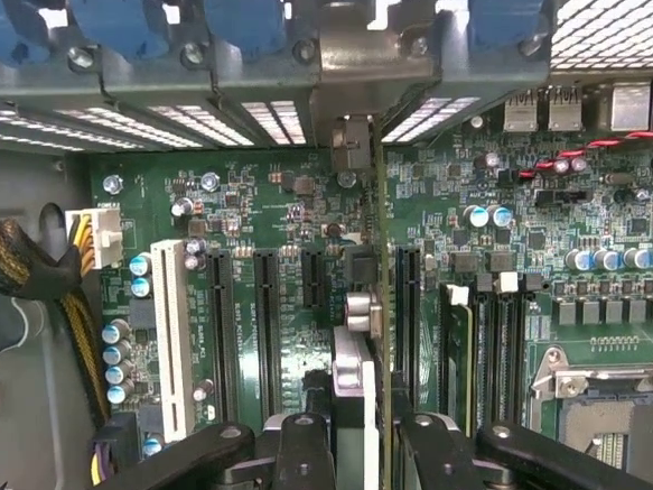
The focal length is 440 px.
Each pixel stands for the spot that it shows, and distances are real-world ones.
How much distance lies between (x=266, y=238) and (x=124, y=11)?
131 millimetres

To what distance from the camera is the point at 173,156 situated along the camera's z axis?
0.19 metres

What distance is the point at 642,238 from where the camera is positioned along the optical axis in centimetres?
19.3

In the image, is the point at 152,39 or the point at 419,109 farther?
the point at 419,109

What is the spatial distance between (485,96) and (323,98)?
3.5cm

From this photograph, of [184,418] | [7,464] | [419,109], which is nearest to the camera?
[419,109]

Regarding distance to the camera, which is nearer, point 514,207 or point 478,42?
point 478,42

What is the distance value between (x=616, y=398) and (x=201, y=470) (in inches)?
7.65

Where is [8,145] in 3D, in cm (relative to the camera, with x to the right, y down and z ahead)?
(-10.1, -3.2, 13.9)

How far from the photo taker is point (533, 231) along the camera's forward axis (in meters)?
0.19

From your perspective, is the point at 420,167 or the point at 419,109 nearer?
the point at 419,109

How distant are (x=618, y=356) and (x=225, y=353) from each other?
179 mm

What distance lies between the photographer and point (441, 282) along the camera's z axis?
19.5 cm

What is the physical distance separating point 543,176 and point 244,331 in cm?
14.7

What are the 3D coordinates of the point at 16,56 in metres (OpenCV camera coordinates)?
(-0.053, -0.032, 0.074)

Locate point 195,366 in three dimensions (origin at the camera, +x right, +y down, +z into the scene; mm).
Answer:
(-59, 54, 198)

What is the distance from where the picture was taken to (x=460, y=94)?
0.09 m

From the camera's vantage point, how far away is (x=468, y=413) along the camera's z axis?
0.623 feet

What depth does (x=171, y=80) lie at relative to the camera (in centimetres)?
8.1

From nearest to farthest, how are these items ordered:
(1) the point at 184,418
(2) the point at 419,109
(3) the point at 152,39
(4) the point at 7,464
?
(3) the point at 152,39, (2) the point at 419,109, (4) the point at 7,464, (1) the point at 184,418

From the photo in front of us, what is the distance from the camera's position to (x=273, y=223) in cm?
19.2

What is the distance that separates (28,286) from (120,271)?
6.4 centimetres

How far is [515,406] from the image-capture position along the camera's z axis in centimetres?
20.1
